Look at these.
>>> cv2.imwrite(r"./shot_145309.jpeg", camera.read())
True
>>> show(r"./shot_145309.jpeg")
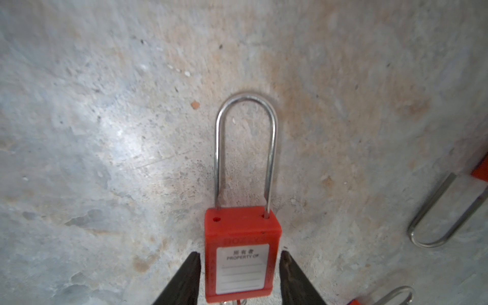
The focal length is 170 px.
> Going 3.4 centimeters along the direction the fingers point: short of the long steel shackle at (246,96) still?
nope
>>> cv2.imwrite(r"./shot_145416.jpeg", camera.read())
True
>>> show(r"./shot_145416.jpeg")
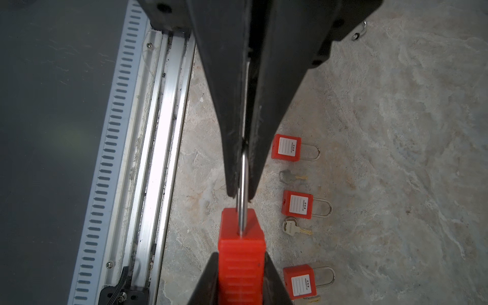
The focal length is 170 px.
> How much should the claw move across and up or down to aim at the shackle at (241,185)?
right: 0 centimeters / up: 5 centimeters
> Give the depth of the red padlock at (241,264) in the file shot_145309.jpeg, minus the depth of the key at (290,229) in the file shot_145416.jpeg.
-21 centimeters
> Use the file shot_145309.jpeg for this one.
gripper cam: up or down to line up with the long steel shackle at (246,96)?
up
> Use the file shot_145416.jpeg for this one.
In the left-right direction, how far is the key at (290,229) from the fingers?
right: 10 centimeters
